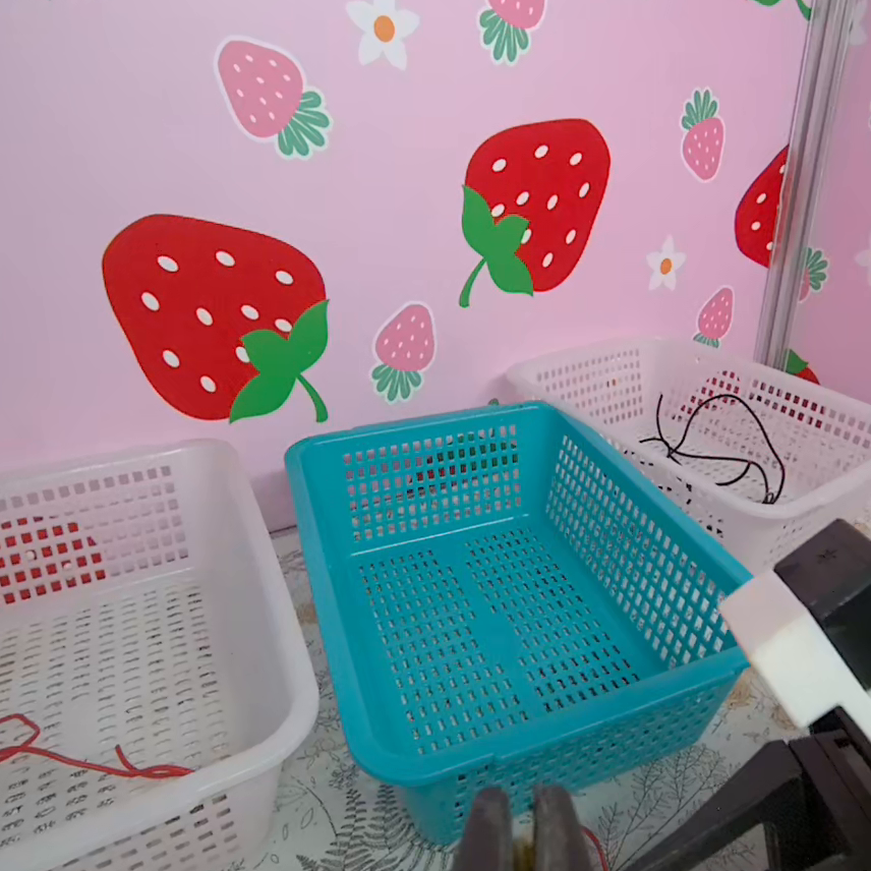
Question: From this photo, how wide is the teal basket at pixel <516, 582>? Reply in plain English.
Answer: My estimate is 26.2 cm.

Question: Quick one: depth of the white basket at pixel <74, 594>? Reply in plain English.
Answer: That's 55.5 cm.

